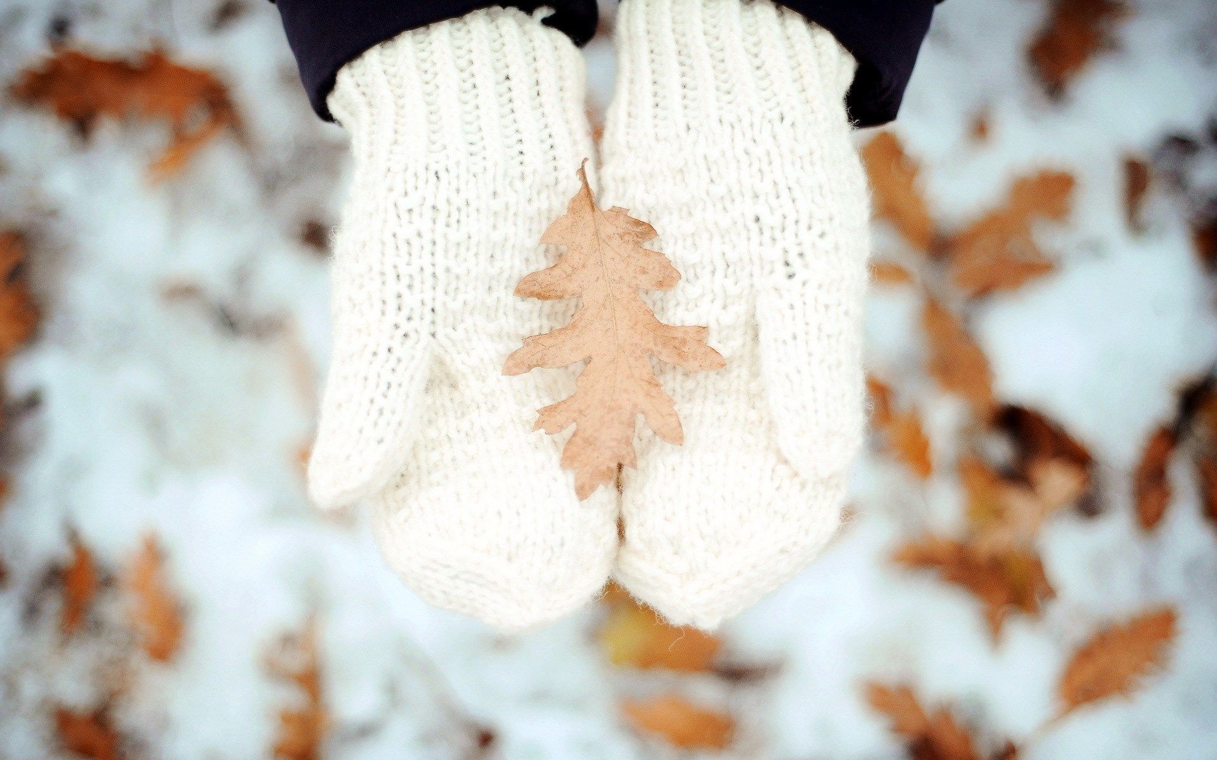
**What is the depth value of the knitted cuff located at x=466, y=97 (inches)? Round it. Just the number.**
16

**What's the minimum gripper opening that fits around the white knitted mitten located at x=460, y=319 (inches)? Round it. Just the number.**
3

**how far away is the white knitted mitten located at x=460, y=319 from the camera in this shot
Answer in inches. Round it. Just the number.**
16

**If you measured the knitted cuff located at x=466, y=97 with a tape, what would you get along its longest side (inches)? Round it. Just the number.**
4

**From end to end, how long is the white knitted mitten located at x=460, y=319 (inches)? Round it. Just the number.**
9

